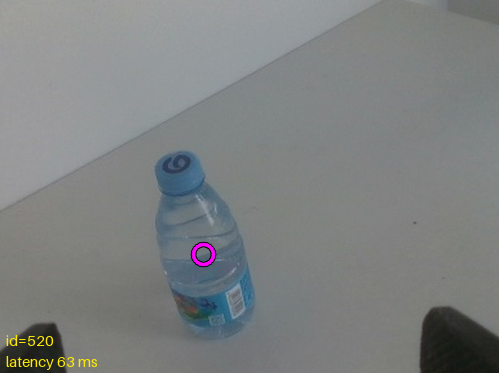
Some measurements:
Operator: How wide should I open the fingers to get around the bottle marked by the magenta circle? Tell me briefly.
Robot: The breadth of the bottle marked by the magenta circle is about 6.1cm.
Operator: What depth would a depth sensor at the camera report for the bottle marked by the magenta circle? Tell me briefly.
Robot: The z-distance from the camera to the bottle marked by the magenta circle is 41.3cm.
